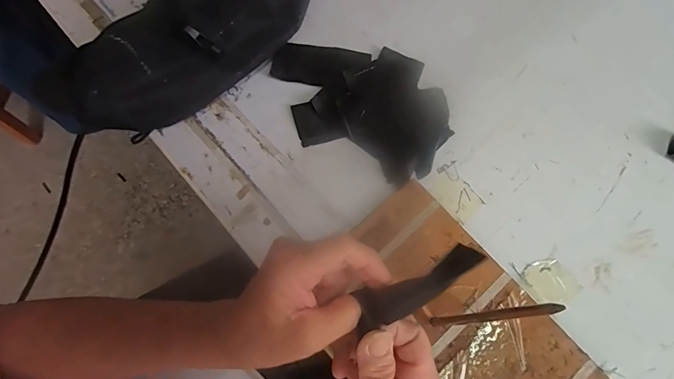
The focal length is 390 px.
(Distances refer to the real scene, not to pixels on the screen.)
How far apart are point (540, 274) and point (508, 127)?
171 millimetres

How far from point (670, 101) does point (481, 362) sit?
394 millimetres

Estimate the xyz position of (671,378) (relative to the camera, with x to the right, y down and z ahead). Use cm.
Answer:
(32.9, 18.6, 36.1)

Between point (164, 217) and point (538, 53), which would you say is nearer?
point (538, 53)

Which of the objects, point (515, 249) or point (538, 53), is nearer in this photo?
point (515, 249)

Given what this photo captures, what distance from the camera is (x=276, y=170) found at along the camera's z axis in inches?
17.32

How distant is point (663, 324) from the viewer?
375 mm

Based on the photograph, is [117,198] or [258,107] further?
[117,198]

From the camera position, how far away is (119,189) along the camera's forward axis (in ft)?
4.152

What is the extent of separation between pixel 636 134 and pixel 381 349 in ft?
1.386

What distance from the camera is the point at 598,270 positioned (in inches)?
15.53

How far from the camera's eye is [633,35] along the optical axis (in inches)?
18.84

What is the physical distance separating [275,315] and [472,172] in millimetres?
293

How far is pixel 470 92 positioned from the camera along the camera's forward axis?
0.464 metres

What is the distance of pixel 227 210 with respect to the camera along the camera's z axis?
0.428 metres

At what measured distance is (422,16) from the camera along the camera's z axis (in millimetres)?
494

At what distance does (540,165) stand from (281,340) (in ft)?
1.153

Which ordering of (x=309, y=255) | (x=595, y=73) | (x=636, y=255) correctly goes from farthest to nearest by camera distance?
(x=595, y=73)
(x=636, y=255)
(x=309, y=255)

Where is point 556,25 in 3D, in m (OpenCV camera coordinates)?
(0.293, -0.218, 0.495)

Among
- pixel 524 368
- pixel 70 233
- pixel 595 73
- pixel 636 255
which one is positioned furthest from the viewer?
pixel 70 233

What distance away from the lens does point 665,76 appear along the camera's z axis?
0.454m

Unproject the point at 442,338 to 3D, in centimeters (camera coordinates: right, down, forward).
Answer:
(10.1, 14.2, 36.7)

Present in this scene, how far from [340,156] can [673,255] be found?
378mm
